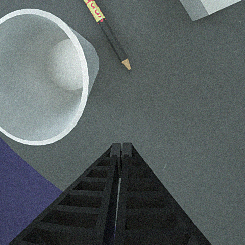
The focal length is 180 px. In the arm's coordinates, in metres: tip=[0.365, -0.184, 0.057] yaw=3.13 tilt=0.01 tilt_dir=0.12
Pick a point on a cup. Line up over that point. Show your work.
Cup: at (34, 76)
Spot straight below the gripper: (127, 120)
Gap right in the image ~ -0.084 m
Gap up in the image ~ 0.057 m
Image right, in the arm's axes = (cos(yaw), sin(yaw)) = (cos(3.13), sin(3.13)) = (-1.000, 0.012)
Image up, in the arm's axes = (-sin(yaw), cos(yaw)) = (-0.012, -1.000)
Move = gap right * image right + gap up * image up = -0.084 * (-1.000, 0.012) + 0.057 * (-0.012, -1.000) = (0.083, -0.058) m
New position = tip + move = (0.365, -0.184) + (0.083, -0.058) = (0.448, -0.242) m
Length of the move = sqrt(0.083**2 + (-0.058)**2) = 0.101 m
Lined up already (within 0.02 m)? 0.101 >= 0.02, so no
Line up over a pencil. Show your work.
Pencil: at (108, 32)
Spot straight below the gripper: (127, 120)
Gap right in the image ~ -0.014 m
Gap up in the image ~ 0.091 m
Image right, in the arm's axes = (cos(yaw), sin(yaw)) = (cos(3.13), sin(3.13)) = (-1.000, 0.012)
Image up, in the arm's axes = (-sin(yaw), cos(yaw)) = (-0.012, -1.000)
Move = gap right * image right + gap up * image up = -0.014 * (-1.000, 0.012) + 0.091 * (-0.012, -1.000) = (0.013, -0.091) m
New position = tip + move = (0.365, -0.184) + (0.013, -0.091) = (0.378, -0.275) m
Length of the move = sqrt(0.013**2 + (-0.091)**2) = 0.092 m
Lined up already (within 0.02 m)? 0.092 >= 0.02, so no
